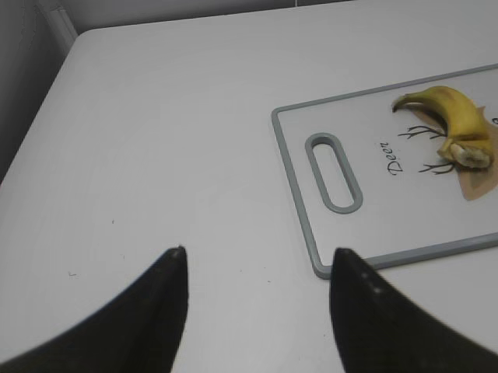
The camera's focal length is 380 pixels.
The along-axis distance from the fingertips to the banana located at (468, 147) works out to 27.5 cm.
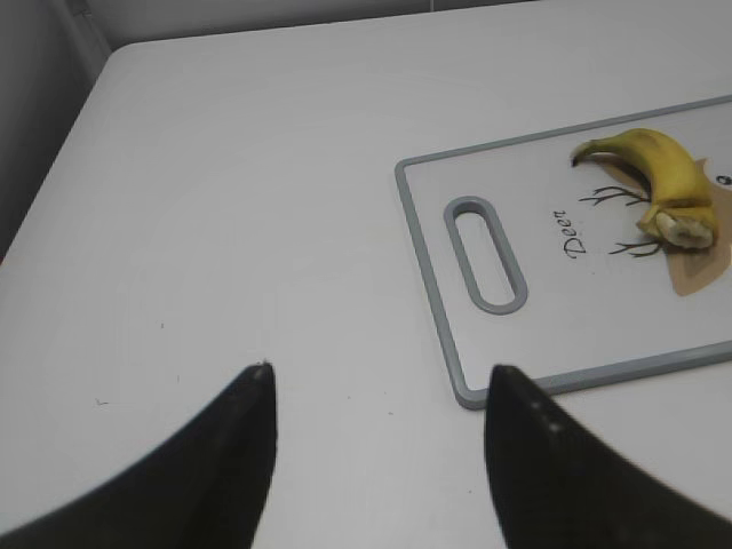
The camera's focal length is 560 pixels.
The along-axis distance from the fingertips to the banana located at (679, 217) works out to 27.6 cm.
